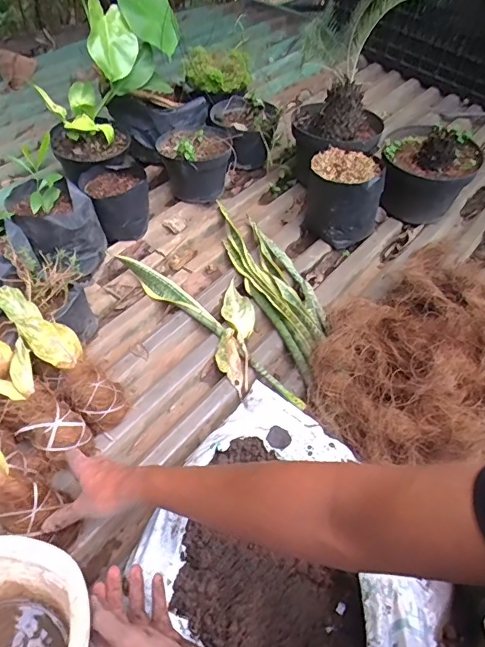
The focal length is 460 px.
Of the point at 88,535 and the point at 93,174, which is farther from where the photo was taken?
the point at 93,174

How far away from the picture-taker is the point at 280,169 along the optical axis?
1146 millimetres

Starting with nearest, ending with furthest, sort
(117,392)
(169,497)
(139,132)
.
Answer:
(169,497) < (117,392) < (139,132)

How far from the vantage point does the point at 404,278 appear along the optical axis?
866 mm

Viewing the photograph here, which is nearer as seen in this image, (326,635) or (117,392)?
(326,635)

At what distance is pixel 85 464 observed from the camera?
1.857 feet

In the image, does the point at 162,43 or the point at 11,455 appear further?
the point at 162,43

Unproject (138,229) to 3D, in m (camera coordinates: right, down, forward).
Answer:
(-0.229, -0.206, 1.019)

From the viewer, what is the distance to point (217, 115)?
3.917 ft

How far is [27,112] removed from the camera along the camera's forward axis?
1.358 metres

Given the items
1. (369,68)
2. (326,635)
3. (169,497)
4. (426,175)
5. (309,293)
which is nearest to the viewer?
(169,497)

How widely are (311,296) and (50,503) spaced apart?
0.569 metres

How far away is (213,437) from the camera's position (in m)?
0.658

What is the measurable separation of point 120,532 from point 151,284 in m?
0.453

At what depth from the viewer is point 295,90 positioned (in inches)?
62.86

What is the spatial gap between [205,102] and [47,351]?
761mm

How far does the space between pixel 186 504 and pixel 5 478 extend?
0.821ft

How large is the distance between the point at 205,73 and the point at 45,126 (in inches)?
19.06

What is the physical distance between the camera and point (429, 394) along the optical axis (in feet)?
2.174

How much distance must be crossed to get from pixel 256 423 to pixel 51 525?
296 millimetres

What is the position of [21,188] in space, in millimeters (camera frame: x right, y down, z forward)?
(-424, -260, 891)

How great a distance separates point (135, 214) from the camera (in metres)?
0.996

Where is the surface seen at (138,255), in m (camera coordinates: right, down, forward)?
(-0.227, -0.148, 1.013)
